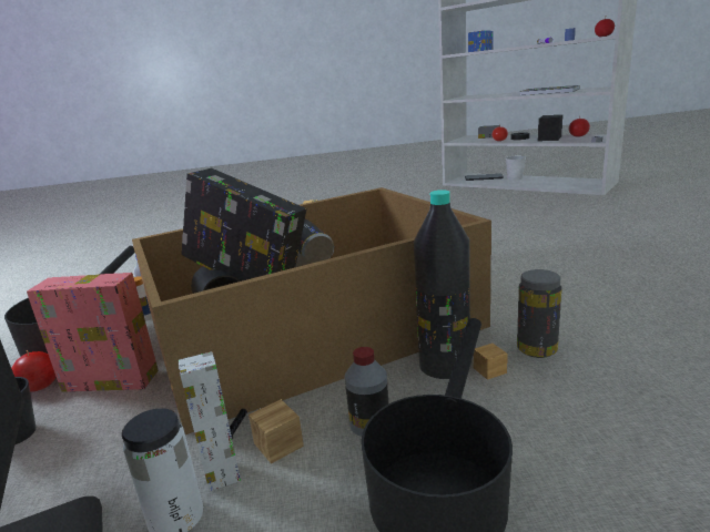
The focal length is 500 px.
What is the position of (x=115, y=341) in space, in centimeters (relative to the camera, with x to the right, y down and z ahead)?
(-41.8, 13.3, 86.1)

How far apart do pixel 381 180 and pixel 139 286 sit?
1.493 m

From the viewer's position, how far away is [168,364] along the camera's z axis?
722 mm

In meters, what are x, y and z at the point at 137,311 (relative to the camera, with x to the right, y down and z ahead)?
(-0.391, 0.082, 0.884)

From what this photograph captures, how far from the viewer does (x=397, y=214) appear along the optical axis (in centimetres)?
119.9

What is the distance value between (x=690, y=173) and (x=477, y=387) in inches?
66.92

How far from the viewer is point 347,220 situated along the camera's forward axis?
1.231 metres

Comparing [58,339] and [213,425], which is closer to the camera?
[213,425]

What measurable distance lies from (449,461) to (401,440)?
70 mm

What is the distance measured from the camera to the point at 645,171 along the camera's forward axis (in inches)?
82.56

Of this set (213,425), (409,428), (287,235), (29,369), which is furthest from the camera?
(29,369)

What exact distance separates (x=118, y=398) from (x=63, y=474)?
0.595ft

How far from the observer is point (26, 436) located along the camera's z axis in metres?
0.785

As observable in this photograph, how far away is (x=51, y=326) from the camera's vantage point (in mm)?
856

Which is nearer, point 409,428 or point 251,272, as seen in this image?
point 409,428

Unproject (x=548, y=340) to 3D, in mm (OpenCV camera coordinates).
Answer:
(330, 128, 871)

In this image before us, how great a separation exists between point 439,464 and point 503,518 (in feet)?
0.398

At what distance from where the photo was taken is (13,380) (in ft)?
2.272

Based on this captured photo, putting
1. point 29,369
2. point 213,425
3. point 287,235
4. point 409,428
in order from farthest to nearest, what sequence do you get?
1. point 29,369
2. point 287,235
3. point 409,428
4. point 213,425

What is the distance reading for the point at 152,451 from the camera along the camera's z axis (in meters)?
0.545

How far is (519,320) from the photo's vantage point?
0.889 metres

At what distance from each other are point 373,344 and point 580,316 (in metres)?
0.438
